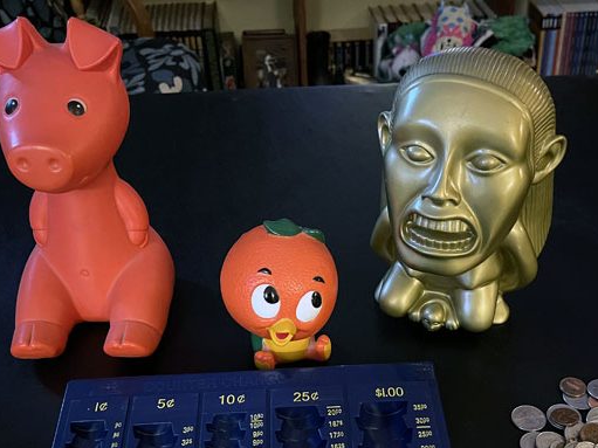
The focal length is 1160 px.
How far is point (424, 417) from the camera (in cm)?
72.6
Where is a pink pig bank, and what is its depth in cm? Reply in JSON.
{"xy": [76, 193], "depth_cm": 76.3}
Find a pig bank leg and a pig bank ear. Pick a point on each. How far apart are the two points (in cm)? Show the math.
Pig bank leg: at (141, 302), depth ≈ 78.7 cm
Pig bank ear: at (11, 45), depth ≈ 70.8 cm
Difference across the image ≈ 16.8 cm
Depth difference = 78.7 − 70.8 = 7.9 cm
Total distance = √(difference across the image² + depth difference²) = √(16.8² + 7.9²) = 18.6 cm
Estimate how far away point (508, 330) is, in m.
0.83
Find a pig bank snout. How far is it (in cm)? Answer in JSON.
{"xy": [41, 167], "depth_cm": 70.7}
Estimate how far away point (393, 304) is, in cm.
81.2
